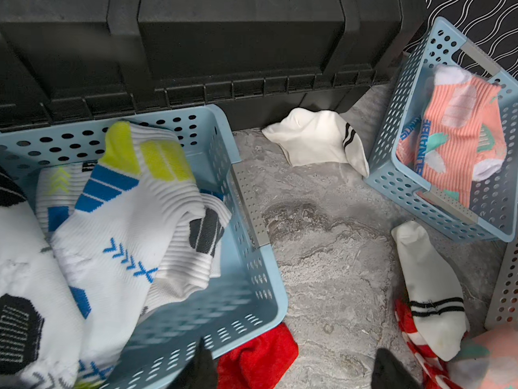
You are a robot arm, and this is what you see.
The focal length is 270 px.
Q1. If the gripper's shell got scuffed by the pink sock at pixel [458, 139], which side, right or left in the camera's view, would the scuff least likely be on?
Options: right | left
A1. left

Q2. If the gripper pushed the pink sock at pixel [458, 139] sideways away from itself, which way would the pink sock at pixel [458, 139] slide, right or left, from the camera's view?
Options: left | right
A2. right

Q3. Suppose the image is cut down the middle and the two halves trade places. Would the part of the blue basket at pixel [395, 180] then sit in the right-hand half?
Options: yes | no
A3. no

